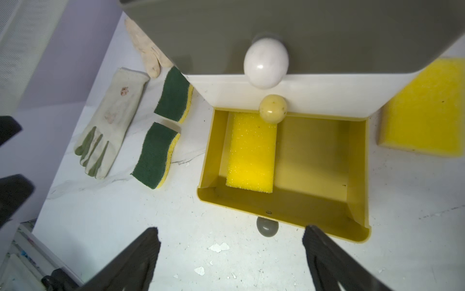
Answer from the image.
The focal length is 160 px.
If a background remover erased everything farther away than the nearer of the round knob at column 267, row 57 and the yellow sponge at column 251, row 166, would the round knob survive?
yes
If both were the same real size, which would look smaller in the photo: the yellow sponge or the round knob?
the yellow sponge
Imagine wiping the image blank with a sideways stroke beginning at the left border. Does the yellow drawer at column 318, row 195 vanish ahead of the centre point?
no
